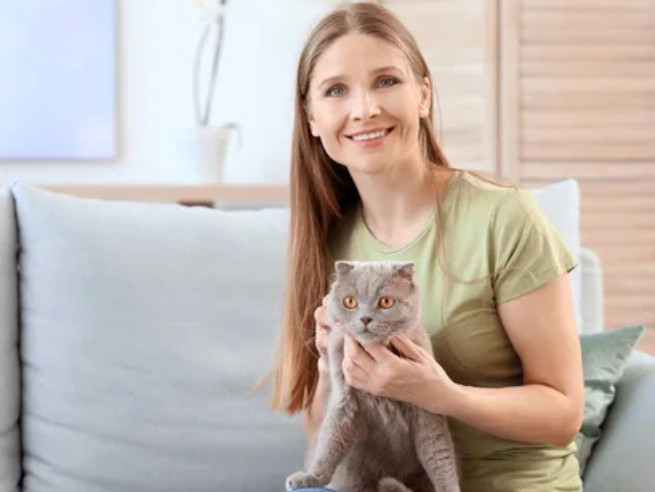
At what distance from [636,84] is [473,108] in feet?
1.79

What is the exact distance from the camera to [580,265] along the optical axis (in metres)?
2.49

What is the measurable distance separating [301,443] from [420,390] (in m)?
0.69

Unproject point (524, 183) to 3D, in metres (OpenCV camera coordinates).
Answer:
(0.65, -0.21, 4.25)

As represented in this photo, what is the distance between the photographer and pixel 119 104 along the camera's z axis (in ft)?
15.0

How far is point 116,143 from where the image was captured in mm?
4573

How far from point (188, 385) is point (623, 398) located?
0.73 metres

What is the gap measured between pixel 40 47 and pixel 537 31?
1.69 metres

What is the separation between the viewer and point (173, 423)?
2214mm

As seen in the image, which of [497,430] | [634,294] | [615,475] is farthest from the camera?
[634,294]

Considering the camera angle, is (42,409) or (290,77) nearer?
(42,409)

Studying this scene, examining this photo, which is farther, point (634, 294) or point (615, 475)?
point (634, 294)

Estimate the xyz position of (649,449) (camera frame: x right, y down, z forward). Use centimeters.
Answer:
(49, 31, 196)

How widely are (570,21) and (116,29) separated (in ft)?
5.14

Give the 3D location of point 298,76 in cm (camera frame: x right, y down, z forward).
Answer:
(-4, -24, 186)

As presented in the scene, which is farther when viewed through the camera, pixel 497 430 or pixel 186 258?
pixel 186 258

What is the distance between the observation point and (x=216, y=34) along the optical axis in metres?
4.60

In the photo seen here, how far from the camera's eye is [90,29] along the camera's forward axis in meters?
4.51

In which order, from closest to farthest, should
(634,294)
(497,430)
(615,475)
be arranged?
(497,430)
(615,475)
(634,294)

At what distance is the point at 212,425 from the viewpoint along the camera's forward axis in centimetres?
222

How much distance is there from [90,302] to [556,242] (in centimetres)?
86

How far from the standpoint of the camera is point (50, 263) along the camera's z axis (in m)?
2.25

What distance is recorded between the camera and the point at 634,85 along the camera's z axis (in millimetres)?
4237
